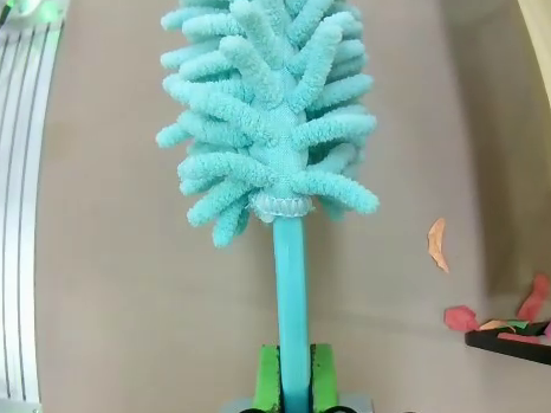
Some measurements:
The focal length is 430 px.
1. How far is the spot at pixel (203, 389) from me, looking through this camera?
~33.7 centimetres
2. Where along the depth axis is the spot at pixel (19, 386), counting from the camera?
~48.1 centimetres
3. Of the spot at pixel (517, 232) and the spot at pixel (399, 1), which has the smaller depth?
the spot at pixel (517, 232)
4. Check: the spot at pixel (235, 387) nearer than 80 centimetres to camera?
yes
